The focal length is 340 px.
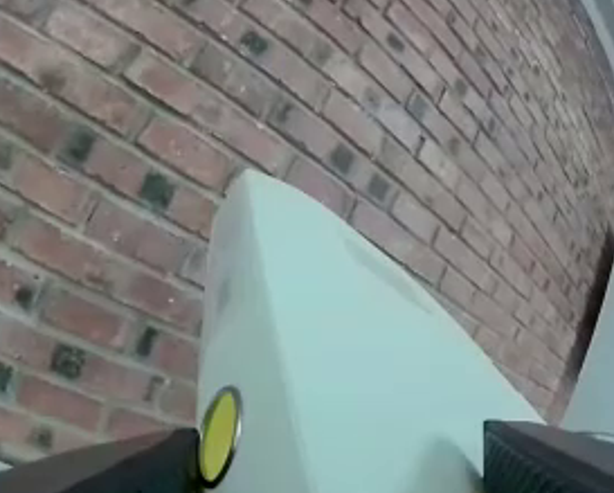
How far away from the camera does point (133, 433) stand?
0.402 metres

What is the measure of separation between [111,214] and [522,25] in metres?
1.019

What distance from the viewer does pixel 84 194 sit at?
36.9cm

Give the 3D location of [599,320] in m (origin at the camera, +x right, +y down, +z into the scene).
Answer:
(1.020, 0.251, 0.916)

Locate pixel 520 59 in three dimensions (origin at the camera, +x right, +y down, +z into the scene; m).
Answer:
(0.526, -0.489, 0.707)

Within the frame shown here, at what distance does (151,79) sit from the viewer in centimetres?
39.0

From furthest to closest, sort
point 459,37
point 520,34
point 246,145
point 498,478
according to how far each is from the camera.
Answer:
point 520,34 > point 459,37 > point 246,145 > point 498,478

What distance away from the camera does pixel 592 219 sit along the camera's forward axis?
3.156ft

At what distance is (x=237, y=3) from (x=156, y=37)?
0.123 meters

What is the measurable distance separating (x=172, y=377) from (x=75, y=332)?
13.4cm

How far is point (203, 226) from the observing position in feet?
1.419

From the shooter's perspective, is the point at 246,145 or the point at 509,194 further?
the point at 509,194

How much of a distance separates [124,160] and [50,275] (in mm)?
159

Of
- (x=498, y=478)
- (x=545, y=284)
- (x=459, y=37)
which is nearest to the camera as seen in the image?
(x=498, y=478)

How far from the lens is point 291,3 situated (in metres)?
0.456

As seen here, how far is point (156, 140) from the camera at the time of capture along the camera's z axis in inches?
15.75

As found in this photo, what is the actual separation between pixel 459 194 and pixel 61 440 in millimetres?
768

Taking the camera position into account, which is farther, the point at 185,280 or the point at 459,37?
the point at 459,37

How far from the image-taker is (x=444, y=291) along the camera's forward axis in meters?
0.630

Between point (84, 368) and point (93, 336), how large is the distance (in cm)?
4.3

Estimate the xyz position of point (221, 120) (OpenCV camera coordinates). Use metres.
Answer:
(-0.112, -0.164, 0.431)

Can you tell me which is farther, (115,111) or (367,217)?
(367,217)

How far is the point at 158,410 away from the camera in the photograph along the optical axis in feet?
1.367
